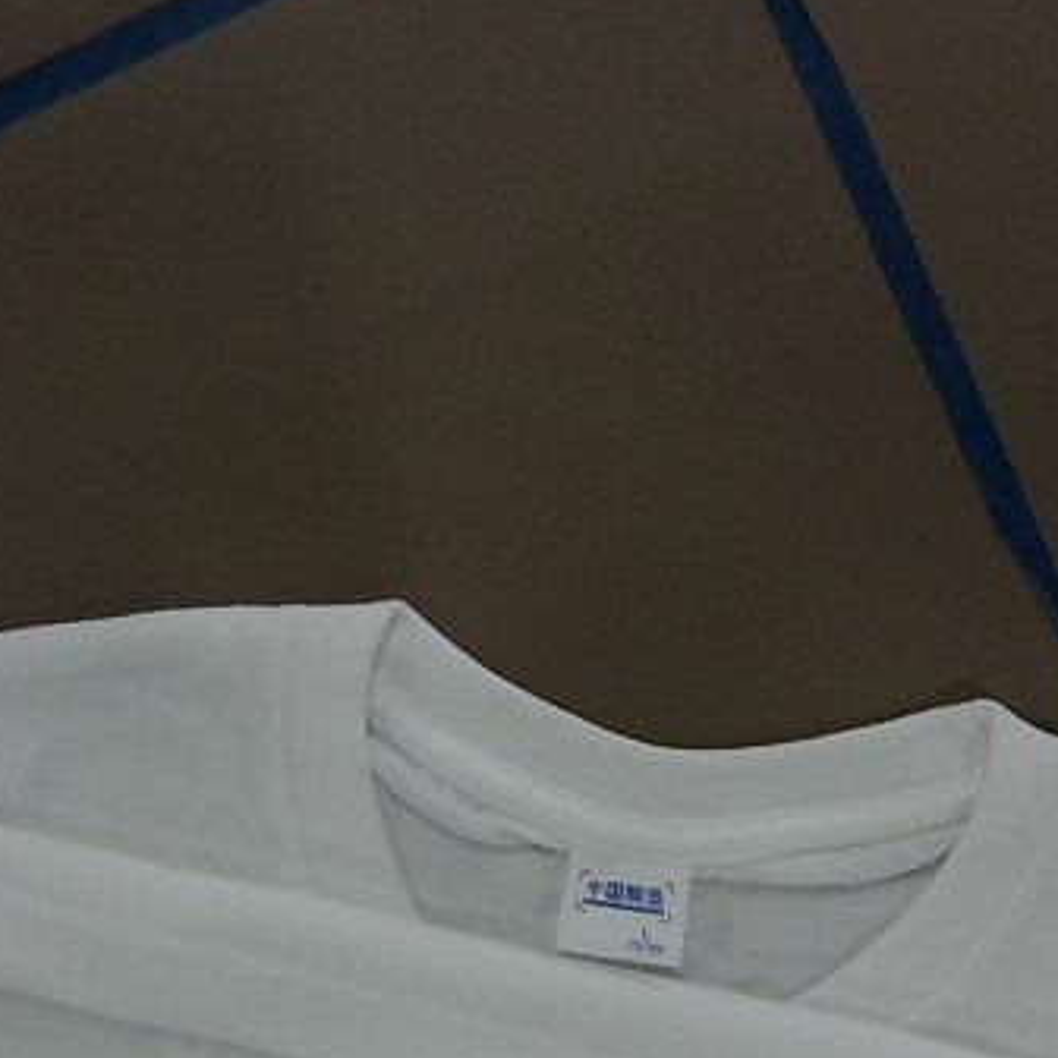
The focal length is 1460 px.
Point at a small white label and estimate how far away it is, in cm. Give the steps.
Location: (618, 905)
Edges: (561, 898), (685, 919)
Size in the image = √((685 - 561)² + (919 - 898)²) = 126 px
True size ≈ 3.1 cm
Depth = focal length · true size / size in the image = 1460 · 3.1 / 126 = 35.9 cm
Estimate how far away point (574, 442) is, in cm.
34.7
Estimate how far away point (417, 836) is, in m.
0.351
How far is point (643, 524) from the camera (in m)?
0.348
